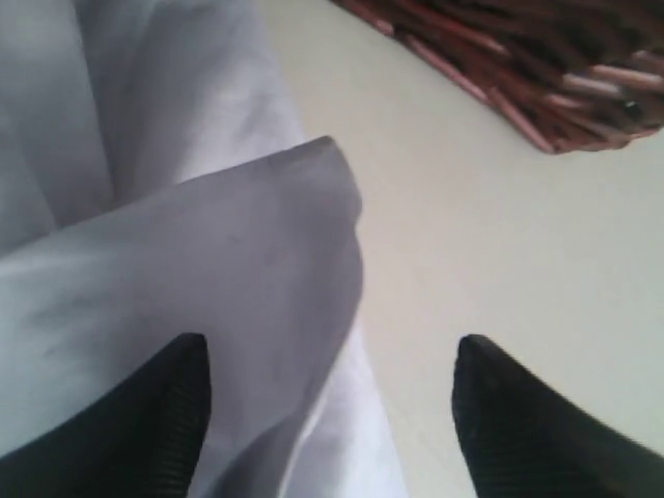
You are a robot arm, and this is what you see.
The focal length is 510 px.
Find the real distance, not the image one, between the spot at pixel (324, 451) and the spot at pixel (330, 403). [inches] That's roughly 0.7 in.
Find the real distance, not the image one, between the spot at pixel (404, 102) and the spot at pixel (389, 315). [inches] That's roughly 3.4 in.
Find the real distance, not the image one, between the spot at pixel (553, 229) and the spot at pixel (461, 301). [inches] That's roughly 2.1 in.
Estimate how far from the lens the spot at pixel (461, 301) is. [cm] Around 21.2 cm.
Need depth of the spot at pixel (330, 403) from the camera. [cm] The camera is 19.6 cm from the spot at pixel (330, 403).
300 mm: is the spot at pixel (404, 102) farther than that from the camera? no
